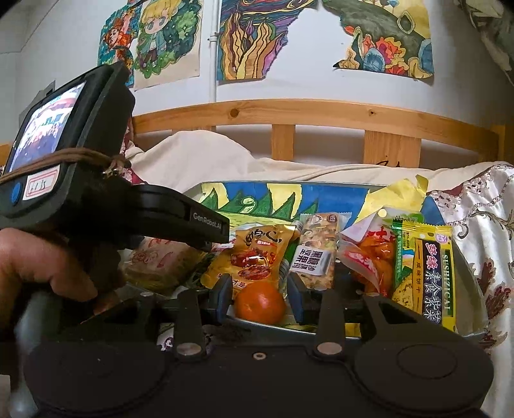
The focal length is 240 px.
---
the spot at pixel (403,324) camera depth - 2.4 in
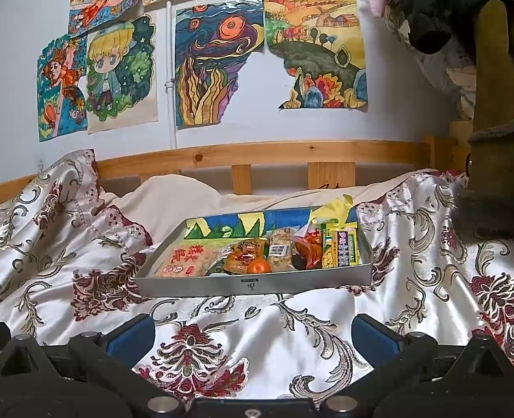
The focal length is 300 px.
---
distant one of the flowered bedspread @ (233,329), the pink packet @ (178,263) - the pink packet
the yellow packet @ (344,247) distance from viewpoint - 16.7 in
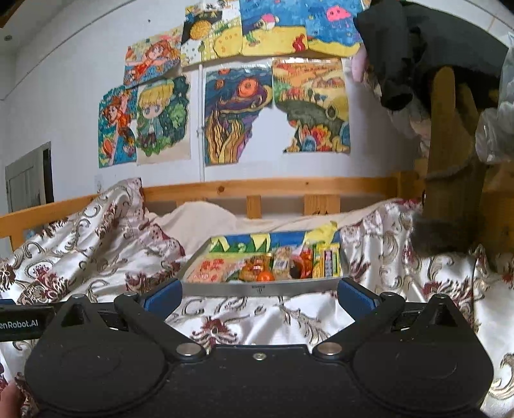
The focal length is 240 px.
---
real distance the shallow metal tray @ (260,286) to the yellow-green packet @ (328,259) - 5.6 in
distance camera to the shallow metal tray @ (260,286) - 16.9 in
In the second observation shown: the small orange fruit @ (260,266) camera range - 16.9 in
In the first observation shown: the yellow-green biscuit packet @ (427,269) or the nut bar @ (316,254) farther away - the nut bar
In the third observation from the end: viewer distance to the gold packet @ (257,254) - 8.2 in
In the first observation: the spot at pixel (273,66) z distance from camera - 18.7 in
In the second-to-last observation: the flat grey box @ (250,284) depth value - 16.0 in
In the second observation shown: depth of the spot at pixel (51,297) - 13.9 in
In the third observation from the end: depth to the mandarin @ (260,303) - 5.6 in
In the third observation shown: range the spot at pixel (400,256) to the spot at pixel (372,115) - 22.0 in
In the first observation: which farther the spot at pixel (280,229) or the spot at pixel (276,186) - the spot at pixel (276,186)
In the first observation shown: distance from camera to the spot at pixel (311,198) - 13.4 in
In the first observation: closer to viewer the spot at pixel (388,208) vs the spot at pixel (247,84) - the spot at pixel (388,208)
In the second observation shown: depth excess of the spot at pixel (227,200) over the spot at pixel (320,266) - 12.2 in
